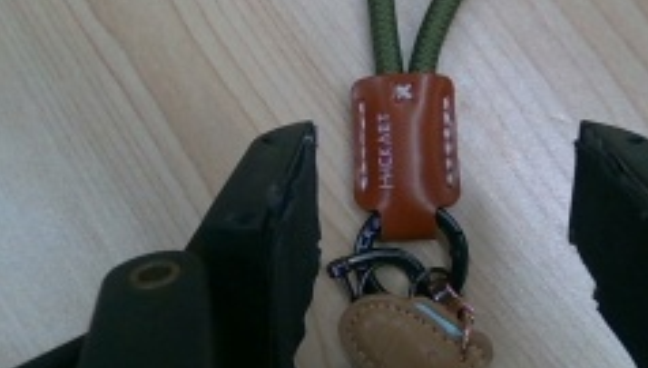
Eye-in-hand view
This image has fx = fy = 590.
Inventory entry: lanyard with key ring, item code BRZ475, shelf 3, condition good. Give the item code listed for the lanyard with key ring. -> BRZ475
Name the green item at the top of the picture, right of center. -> A looped cord
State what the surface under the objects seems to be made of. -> Light wood or wood-look laminate
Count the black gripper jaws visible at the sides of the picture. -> There are two black gripper jaws.
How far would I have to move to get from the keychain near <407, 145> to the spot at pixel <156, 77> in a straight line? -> ~7.0 cm
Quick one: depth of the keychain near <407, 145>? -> ~14.0 cm
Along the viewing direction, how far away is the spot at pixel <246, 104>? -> ~15.8 cm
